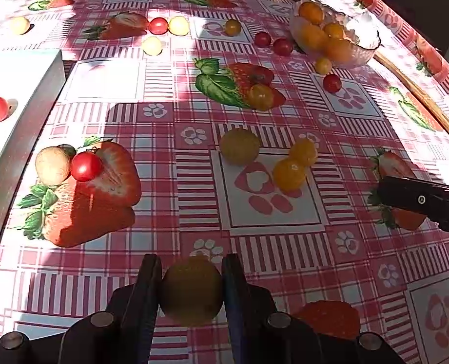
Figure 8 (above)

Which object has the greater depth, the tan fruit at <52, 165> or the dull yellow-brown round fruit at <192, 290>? The tan fruit lies farther out.
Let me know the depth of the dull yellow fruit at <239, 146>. It's 20 cm away.
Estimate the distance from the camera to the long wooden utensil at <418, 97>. Maybe 35 cm.
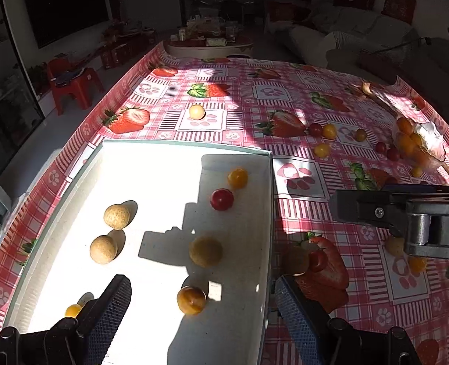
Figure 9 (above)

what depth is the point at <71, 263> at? 17 cm from the camera.
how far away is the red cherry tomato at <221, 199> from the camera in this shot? 21 cm from the camera.
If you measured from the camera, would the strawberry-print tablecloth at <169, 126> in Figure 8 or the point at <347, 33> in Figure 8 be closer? The strawberry-print tablecloth at <169, 126> in Figure 8 is closest.
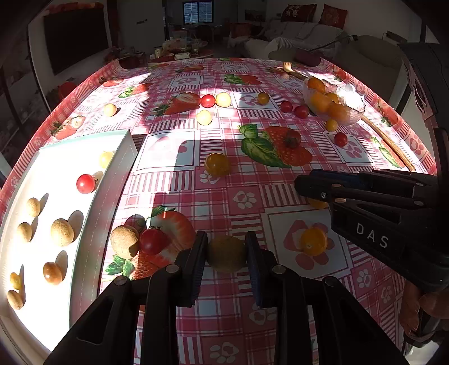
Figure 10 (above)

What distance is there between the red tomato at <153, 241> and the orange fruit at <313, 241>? Roughly 12 cm.
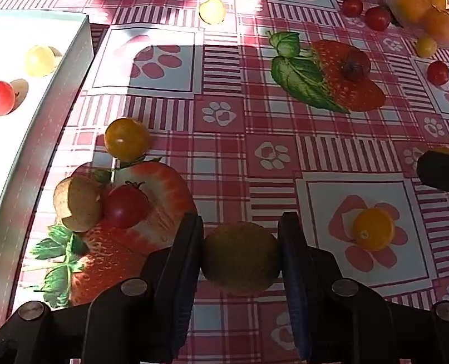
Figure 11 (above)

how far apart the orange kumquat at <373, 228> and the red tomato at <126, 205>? Roughly 12 cm in a straight line.
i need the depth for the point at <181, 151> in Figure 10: The depth is 18 cm.
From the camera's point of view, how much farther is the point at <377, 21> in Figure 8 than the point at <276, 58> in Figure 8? My estimate is 17 cm.
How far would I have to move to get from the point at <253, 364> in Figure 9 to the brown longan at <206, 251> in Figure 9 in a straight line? About 9 cm.
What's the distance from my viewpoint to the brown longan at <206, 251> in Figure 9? I'd say 17 cm.
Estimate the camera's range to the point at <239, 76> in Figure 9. The camera is 49 cm from the point at <239, 76> in Figure 9.
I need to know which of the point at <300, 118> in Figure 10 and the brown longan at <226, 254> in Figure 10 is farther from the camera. The point at <300, 118> in Figure 10 is the more distant one.
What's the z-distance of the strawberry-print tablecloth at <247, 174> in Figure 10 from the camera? Looks like 17 cm.
